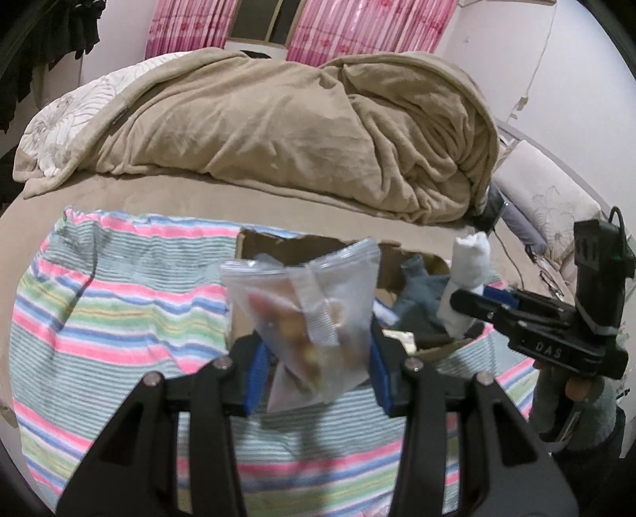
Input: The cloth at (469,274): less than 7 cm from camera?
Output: no
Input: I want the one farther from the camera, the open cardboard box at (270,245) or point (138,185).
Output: point (138,185)
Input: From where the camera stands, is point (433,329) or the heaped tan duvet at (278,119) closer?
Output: point (433,329)
